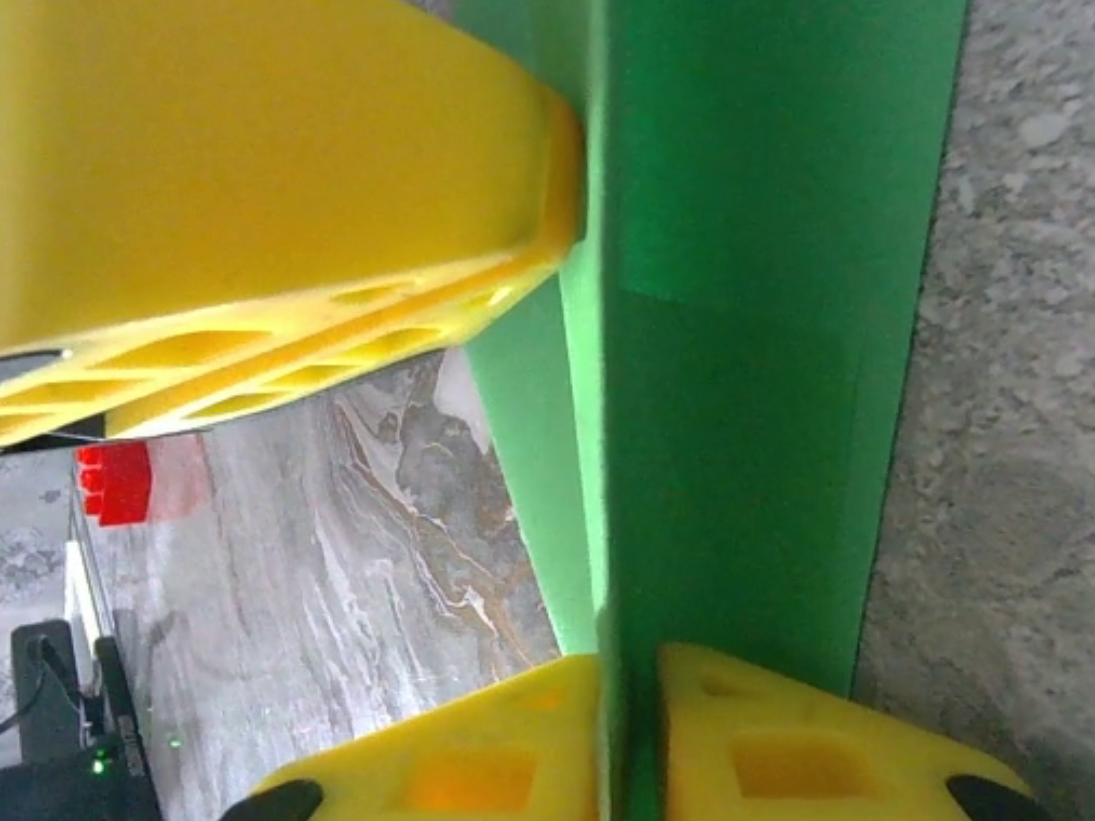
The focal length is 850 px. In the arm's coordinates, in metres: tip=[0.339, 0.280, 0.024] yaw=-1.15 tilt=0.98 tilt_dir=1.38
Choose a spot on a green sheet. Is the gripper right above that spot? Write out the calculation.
Green sheet: pixel (744, 14)
Where the gripper would land: (707, 670)
Gap right in the picture ≈ 0.017 m
Gap up in the picture ≈ 0.071 m
Picture right, in the arm's axes = (cos(yaw), sin(yaw)) = (cos(-1.15), sin(-1.15)) = (0.408, -0.913)
Picture up, in the arm's axes = (-sin(yaw), cos(yaw)) = (0.913, 0.408)
Move = gap right × picture right + gap up × picture up = 0.017 × (0.408, -0.913) + 0.071 × (0.913, 0.408) = (0.072, 0.013) m
Goal = tip + move = (0.339, 0.280) + (0.072, 0.013) = (0.411, 0.293) m
Distance to move = √(0.072² + 0.013²) = 0.073 m
Lined up (within 0.02 m)? 0.073 ≥ 0.02, so no
